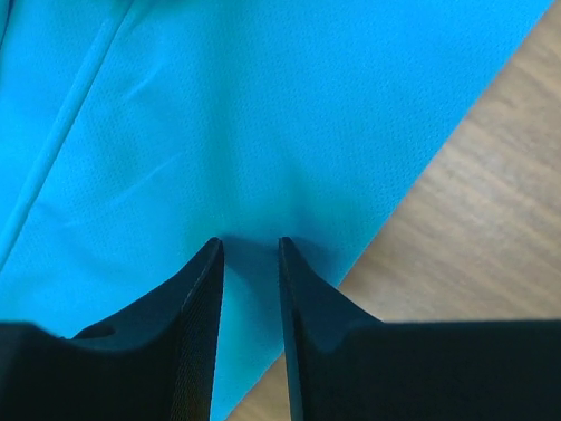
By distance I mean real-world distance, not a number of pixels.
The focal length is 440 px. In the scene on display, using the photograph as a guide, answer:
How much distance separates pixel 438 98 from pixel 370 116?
20 mm

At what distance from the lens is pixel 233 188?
0.150 m

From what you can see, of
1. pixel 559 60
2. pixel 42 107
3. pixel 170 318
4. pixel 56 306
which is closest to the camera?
pixel 170 318

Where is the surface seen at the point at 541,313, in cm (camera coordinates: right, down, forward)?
(8.7, 3.4, 15.0)

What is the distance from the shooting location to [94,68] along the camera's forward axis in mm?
145

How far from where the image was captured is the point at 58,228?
0.534ft

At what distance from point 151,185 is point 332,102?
2.73 inches

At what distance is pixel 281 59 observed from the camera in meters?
0.135

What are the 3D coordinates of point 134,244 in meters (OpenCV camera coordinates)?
(-0.054, 0.012, 0.161)

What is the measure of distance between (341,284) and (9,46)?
144 mm

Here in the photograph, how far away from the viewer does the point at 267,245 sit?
0.154 m

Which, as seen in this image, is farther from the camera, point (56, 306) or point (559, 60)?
point (56, 306)

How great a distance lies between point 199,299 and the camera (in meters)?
0.099

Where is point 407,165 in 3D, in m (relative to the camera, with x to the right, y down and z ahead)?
(0.040, -0.014, 0.139)

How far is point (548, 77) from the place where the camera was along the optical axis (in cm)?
13.0

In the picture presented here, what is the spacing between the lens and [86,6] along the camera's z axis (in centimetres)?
14.0

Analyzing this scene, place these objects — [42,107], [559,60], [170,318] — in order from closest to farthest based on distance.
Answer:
[170,318], [559,60], [42,107]

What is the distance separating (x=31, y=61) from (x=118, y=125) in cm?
3.9

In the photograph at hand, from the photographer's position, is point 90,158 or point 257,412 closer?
point 90,158

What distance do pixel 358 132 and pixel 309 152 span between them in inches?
0.65

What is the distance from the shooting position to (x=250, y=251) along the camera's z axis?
156 mm

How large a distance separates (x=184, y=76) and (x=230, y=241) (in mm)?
58

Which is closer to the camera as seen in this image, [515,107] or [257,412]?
[515,107]
